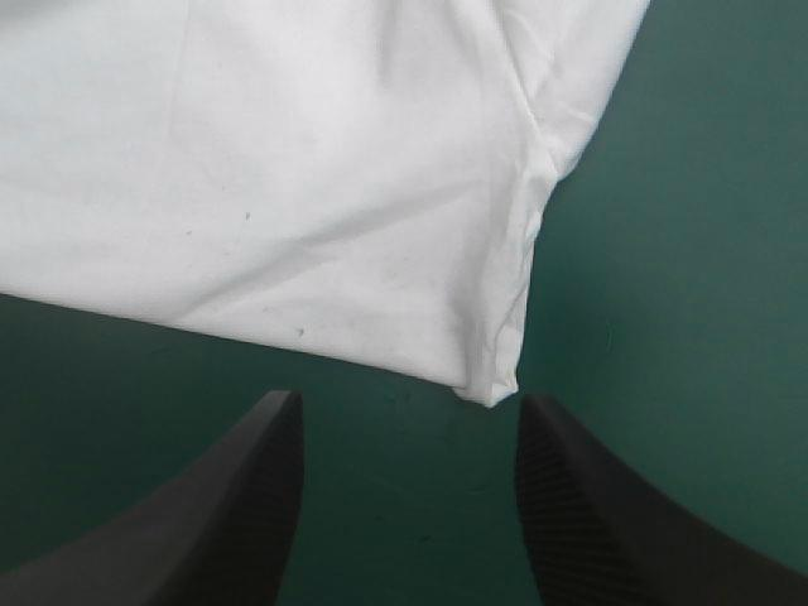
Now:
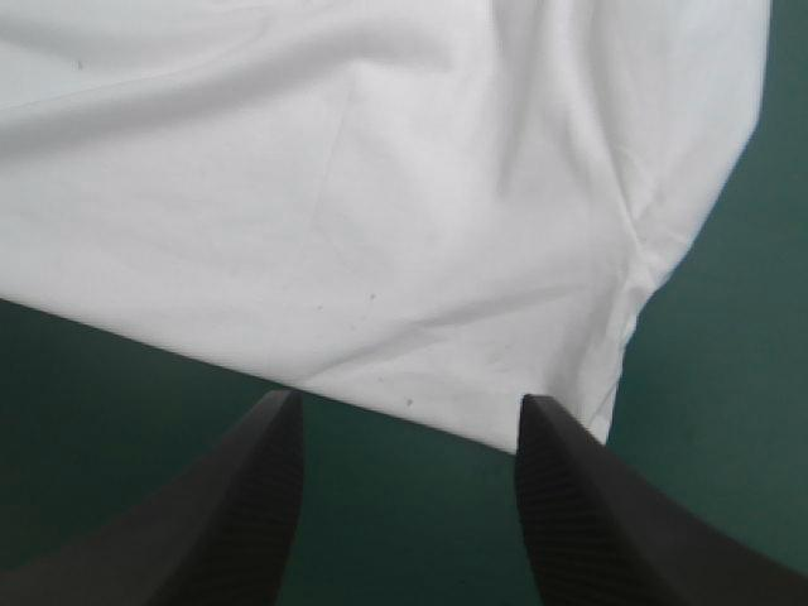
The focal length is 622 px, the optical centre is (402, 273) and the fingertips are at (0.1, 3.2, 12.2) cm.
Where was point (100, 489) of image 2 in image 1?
out of view
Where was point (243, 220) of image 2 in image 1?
[88, 137]
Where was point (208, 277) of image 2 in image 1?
[55, 208]
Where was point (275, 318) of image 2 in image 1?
[137, 250]
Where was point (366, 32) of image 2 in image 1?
out of view
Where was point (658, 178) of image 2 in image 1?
[554, 46]
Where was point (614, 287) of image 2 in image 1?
[512, 179]
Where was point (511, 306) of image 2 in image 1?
[404, 212]
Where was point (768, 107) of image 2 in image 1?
out of view
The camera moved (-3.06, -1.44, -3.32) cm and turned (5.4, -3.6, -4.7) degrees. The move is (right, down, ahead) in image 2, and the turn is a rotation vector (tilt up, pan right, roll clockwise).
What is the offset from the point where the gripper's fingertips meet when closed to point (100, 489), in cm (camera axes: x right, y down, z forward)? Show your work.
Match in image 1: out of view, so can't triangulate
Estimated depth ≈ 32.0 cm
Right of the camera ≈ -15.4 cm
Down from the camera ≈ 11.0 cm
From the fingertips = (right, down, depth) − fingertips = (-15.4, 11.0, 32.0) − (0.1, 3.2, 12.2) = (-15.5, 7.8, 19.8) cm
Would closing now pinch that exact spot? no
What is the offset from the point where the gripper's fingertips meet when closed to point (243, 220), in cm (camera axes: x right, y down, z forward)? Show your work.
Match in image 1: (88, 137)
Lens distortion: small
Corrected for the turn = (88, 137) rotated by (-5.4, 3.6, 4.7) degrees = (150, 178)
Disparity in x = 150 − 243 = -93 px
Pixels from centre = 150 − 402 = -252 px
Depth = (focal length × move right − pixels from centre × move ahead) ÷ disparity = (622 × (-3.06) − (-252) × (-3.32)) ÷ (-93) = (-1903.32 − 836.64) ÷ (-93) = -2739.96 ÷ (-93) = 29.5 cm
Right of the camera = (x − centre x) × depth ÷ focal length = (243 − 402) × 29.5 ÷ 622 = -7.5 cm
Down from the camera = (y − centre y) × depth ÷ focal length = (220 − 273) × 29.5 ÷ 622 = -2.5 cm
From the fingertips = (right, down, depth) − fingertips = (-7.5, -2.5, 29.5) − (0.1, 3.2, 12.2) = (-7.6, -5.7, 17.3) cm
Would closing now pinch that exact spot? no
